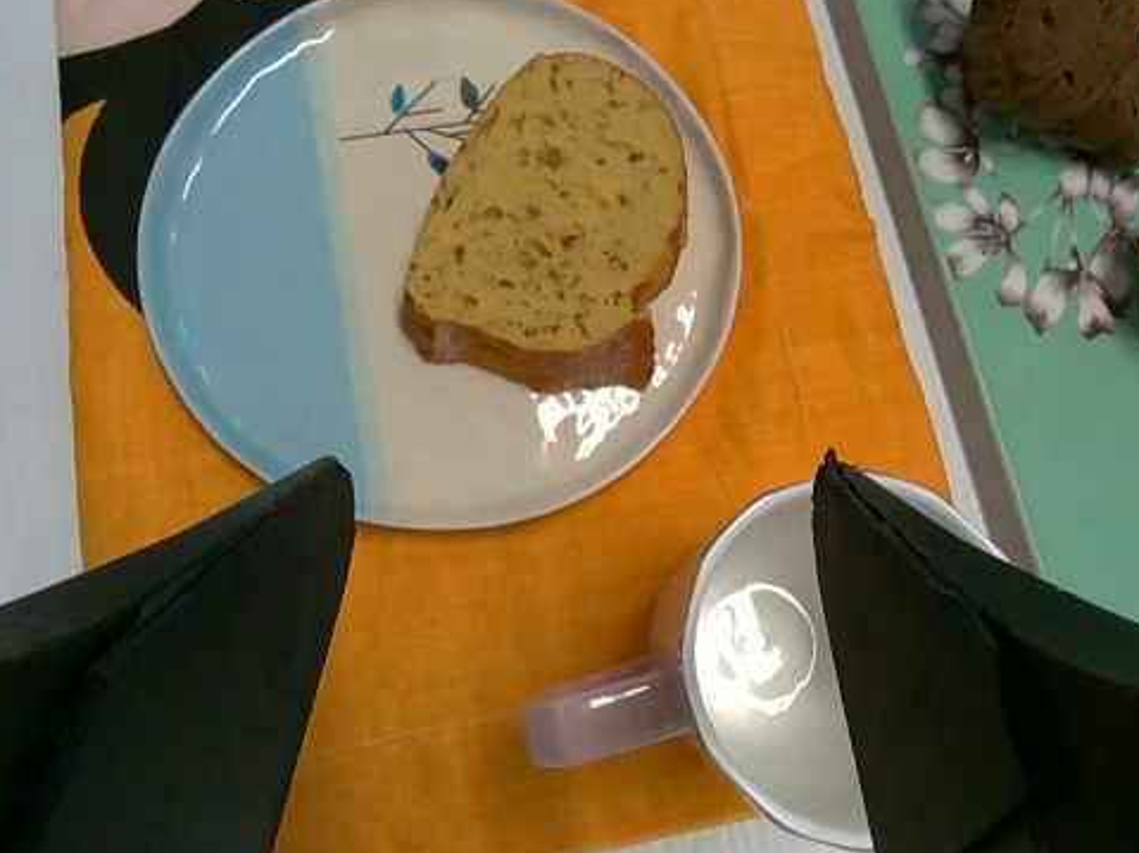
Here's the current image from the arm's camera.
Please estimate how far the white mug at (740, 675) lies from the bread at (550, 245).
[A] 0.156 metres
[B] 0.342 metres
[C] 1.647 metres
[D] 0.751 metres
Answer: [A] 0.156 metres
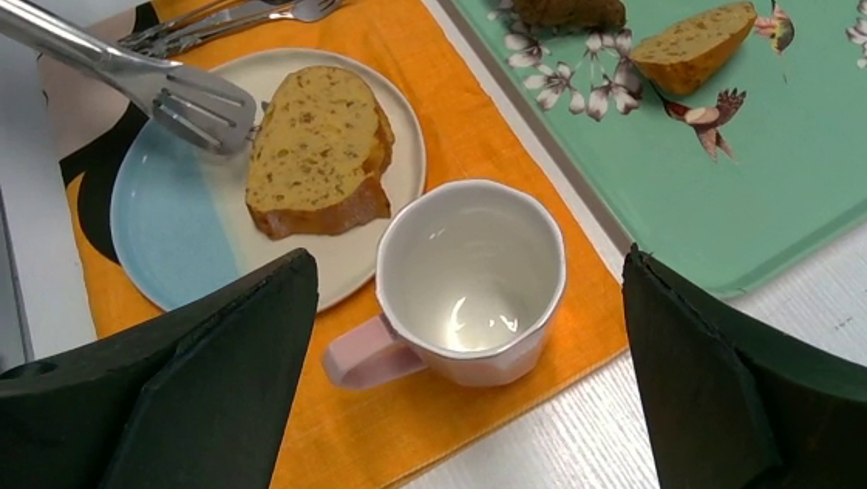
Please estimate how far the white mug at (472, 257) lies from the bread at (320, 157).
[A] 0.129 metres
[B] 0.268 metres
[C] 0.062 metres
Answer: [A] 0.129 metres
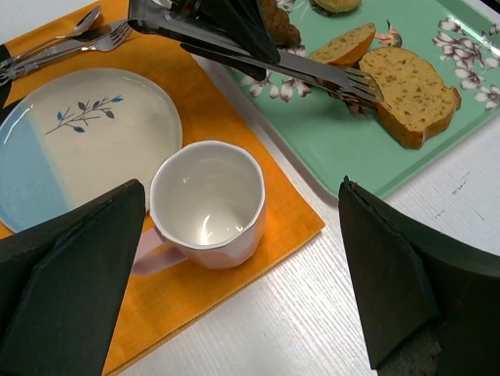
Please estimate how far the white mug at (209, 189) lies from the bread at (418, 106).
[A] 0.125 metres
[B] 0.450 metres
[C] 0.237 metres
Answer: [C] 0.237 metres
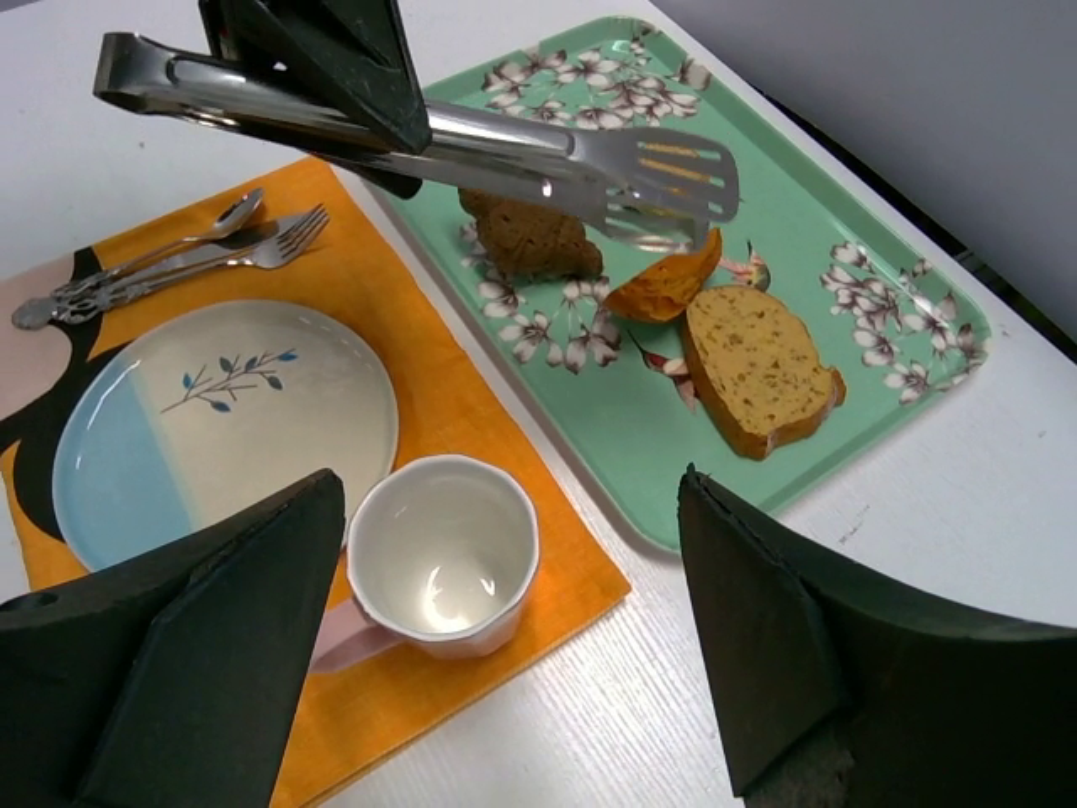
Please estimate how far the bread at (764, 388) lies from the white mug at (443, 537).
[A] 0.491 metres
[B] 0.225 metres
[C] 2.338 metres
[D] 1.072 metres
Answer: [B] 0.225 metres
